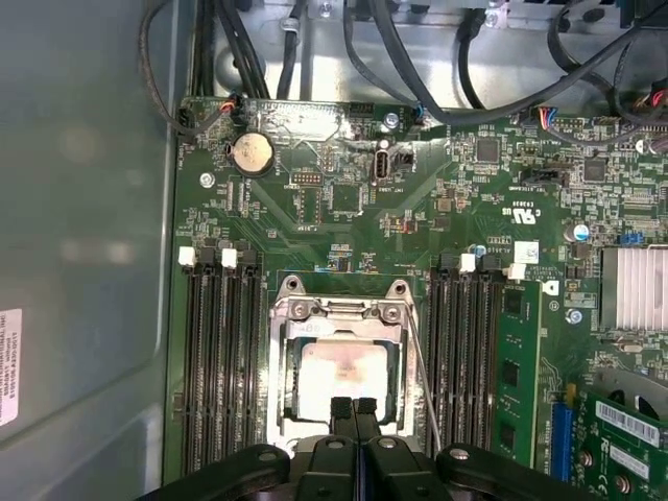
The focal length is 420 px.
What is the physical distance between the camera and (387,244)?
8.47 inches

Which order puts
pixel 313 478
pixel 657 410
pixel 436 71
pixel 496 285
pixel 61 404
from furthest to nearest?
pixel 436 71 → pixel 496 285 → pixel 657 410 → pixel 61 404 → pixel 313 478

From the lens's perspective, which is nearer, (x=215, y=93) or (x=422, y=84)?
(x=422, y=84)

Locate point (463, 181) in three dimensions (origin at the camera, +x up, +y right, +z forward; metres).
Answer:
(0.039, 0.069, 0.217)

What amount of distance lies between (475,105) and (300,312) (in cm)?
14.5

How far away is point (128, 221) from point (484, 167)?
0.572ft

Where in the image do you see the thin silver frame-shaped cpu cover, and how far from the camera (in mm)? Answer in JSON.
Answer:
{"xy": [344, 324], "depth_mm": 207}

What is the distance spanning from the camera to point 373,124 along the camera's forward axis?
216 mm

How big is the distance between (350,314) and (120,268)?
0.11 m

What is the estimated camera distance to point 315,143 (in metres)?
0.22

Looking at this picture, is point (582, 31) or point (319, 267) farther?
point (582, 31)

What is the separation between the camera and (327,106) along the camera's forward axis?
0.22 m

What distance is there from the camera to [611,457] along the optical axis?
0.581ft

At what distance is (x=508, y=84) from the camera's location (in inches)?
9.13

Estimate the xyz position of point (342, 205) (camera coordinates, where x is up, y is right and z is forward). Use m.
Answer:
(0.026, 0.006, 0.215)

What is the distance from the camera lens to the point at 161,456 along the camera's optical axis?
0.21 m

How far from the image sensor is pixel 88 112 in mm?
139

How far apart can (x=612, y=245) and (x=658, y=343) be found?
57mm
